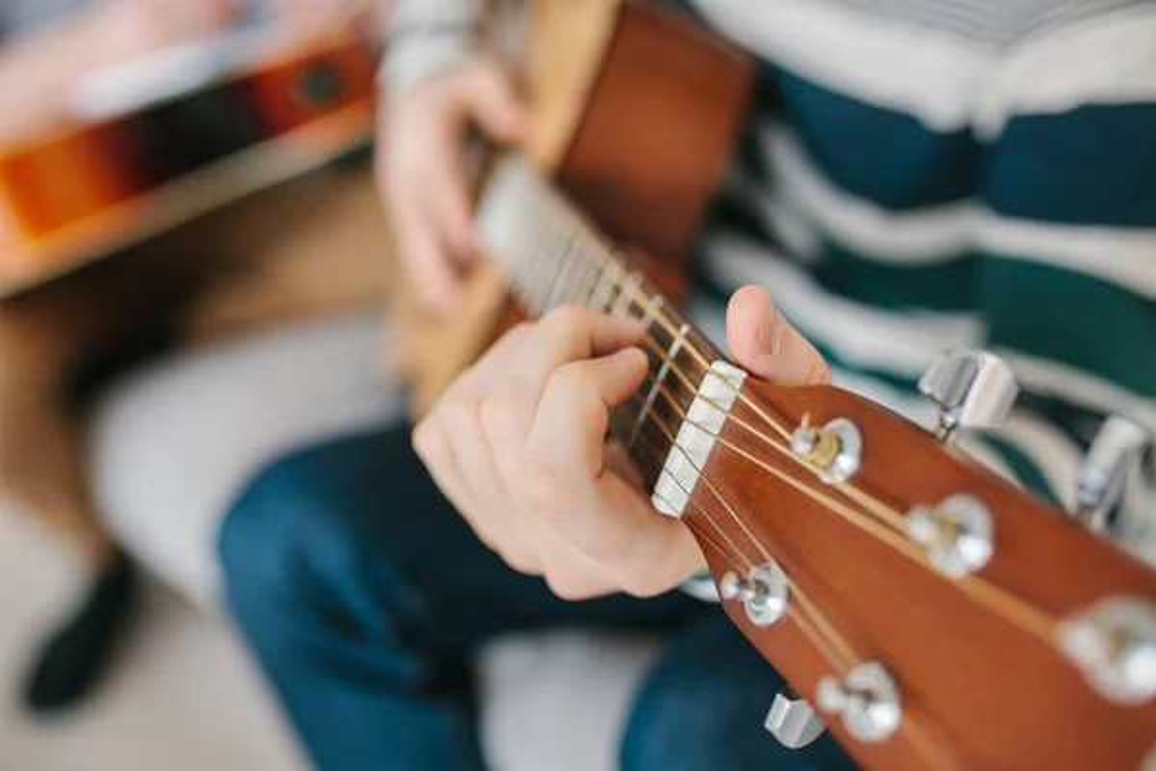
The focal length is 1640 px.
Out of the guitar neck at pixel (594,284) and the tuning peg at pixel (1108,471), closest to the camera is the tuning peg.
